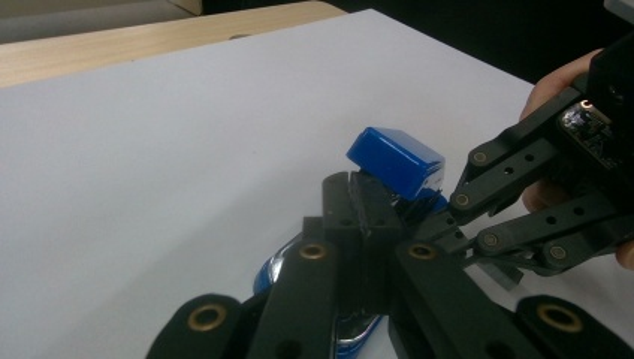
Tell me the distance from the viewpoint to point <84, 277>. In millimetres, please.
It's 140 millimetres away.
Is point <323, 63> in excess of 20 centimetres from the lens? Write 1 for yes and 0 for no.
1
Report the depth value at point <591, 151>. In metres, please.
Depth: 0.127 metres.
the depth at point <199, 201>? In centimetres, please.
Close to 18.3 centimetres.
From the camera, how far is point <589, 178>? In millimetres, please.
About 132 millimetres from the camera.
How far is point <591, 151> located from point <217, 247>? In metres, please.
Best guess: 0.170 metres.
